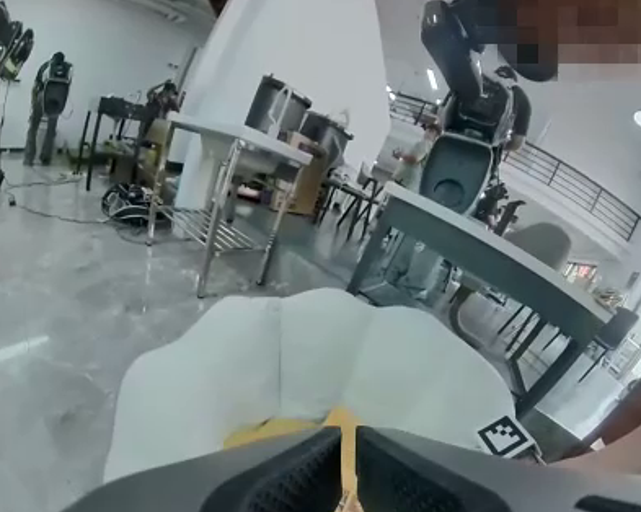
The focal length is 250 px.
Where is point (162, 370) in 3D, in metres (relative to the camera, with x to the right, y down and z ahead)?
(-0.304, 0.201, 0.391)

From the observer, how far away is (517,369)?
2.212 feet

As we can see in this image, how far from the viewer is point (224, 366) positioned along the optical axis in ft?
1.430

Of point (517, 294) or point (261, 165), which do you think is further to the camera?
point (261, 165)

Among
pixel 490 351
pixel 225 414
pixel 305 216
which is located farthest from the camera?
pixel 305 216

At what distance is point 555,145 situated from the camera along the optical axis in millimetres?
4194

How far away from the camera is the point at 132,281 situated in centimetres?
112.5

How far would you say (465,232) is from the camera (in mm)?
590

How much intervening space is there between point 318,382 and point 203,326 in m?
0.295

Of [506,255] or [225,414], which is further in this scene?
[506,255]

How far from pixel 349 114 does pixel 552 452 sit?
14.912ft

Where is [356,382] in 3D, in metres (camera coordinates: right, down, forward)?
(0.084, 0.312, 0.544)

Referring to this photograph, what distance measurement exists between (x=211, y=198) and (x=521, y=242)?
206.9 centimetres

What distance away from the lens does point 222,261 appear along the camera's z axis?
5.434 ft

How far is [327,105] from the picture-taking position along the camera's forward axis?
323.8 centimetres

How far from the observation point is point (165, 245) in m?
1.591

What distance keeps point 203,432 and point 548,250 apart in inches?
66.73

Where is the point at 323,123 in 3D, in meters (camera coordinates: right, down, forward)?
(0.010, -1.475, 2.638)

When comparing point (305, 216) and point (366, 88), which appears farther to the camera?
point (366, 88)

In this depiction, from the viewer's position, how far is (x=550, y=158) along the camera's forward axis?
433.1 centimetres

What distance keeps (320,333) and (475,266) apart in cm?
45.2

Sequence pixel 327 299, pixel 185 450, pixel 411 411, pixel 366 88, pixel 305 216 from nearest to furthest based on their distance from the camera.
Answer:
pixel 185 450 < pixel 411 411 < pixel 327 299 < pixel 305 216 < pixel 366 88

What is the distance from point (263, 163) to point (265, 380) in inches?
41.48
